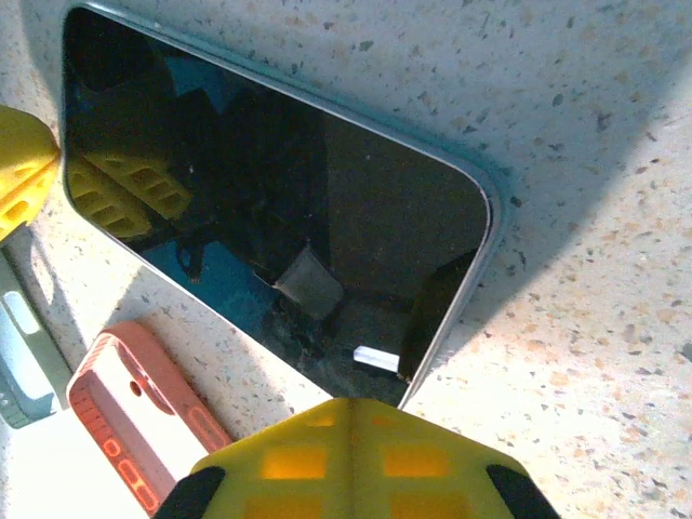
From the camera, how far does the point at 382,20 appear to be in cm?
10.1

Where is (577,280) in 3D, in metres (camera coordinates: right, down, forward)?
(0.053, 0.004, 0.096)

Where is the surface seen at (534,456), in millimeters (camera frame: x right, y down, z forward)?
(50, 52, 112)

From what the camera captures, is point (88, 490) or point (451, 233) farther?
point (88, 490)

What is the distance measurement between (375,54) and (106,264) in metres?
0.137

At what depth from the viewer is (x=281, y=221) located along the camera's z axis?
12.0 cm

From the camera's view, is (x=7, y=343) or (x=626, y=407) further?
(x=7, y=343)

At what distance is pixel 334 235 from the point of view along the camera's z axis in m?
0.114

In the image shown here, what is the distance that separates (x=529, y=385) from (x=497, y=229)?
4.3 cm

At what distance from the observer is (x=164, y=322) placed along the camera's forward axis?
16.6 cm

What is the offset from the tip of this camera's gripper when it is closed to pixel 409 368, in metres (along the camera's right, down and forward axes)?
(0.015, -0.006, 0.021)

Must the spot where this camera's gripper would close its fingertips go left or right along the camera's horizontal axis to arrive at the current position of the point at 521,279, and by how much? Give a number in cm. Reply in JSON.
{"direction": "right", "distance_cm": 4.1}

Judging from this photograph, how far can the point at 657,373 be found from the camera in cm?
9.4

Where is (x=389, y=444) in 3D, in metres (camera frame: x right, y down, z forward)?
(0.007, 0.030, 0.071)

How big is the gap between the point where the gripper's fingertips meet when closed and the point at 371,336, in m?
0.029

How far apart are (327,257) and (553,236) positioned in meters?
0.057

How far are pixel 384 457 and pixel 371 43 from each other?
0.303 feet

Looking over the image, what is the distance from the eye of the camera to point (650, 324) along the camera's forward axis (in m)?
0.092

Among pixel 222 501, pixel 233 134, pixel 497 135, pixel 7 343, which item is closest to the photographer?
pixel 222 501

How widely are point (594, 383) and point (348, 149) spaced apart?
0.082 meters

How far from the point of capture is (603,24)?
82 mm

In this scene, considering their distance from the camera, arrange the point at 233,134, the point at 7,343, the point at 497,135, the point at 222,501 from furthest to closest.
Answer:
1. the point at 7,343
2. the point at 233,134
3. the point at 497,135
4. the point at 222,501

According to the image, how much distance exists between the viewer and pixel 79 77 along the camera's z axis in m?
0.139

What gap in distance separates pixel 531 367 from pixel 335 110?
81 millimetres

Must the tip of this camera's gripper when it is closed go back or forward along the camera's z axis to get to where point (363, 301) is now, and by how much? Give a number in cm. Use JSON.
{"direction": "forward", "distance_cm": 2.2}

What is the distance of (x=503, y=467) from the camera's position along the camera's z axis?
6.3 cm

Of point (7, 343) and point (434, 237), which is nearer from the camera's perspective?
point (434, 237)
